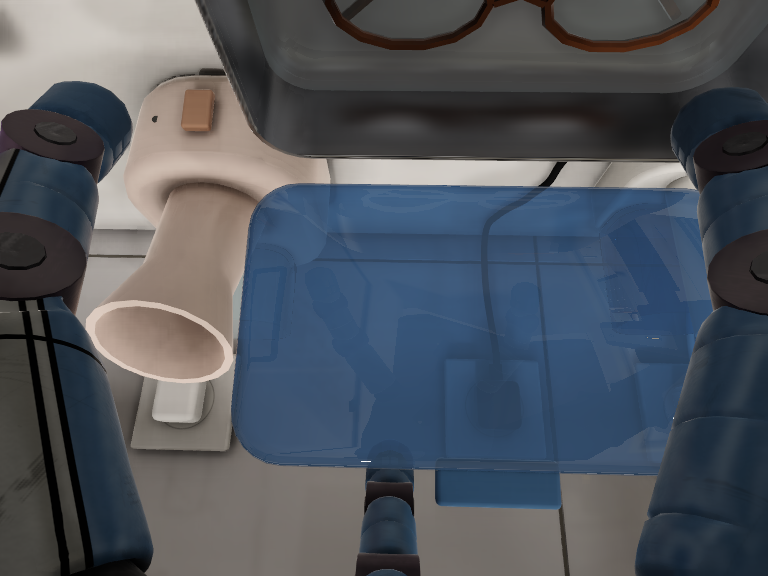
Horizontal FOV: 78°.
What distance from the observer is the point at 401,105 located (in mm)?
194

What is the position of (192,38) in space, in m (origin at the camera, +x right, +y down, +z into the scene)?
(-0.106, -0.139, 0.261)

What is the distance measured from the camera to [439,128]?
189 mm

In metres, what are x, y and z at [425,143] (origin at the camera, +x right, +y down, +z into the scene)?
(0.016, -0.057, 0.187)

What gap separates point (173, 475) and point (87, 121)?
382 millimetres

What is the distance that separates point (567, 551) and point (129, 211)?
1.599 feet

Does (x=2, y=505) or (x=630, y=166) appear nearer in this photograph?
(x=2, y=505)

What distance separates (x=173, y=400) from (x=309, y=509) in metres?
0.145

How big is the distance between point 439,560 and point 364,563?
290 mm

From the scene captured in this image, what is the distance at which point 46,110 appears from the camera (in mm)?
94

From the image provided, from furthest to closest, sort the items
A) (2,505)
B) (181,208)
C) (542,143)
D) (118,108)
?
(181,208) → (542,143) → (118,108) → (2,505)

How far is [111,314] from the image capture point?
22.6 centimetres

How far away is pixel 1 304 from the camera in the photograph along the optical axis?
6.1cm

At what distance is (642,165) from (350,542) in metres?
0.359

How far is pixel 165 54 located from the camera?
272 millimetres

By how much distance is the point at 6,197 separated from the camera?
2.89 inches

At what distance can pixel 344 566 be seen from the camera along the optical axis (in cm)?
37.7

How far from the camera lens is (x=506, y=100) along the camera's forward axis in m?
0.194

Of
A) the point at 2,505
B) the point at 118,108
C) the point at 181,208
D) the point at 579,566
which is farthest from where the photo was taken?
the point at 579,566

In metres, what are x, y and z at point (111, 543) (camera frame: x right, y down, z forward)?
(-0.028, 0.026, 0.049)

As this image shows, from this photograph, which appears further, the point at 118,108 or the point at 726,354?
the point at 118,108

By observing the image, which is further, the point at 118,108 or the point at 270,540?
the point at 270,540

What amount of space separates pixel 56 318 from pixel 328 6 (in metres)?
0.132
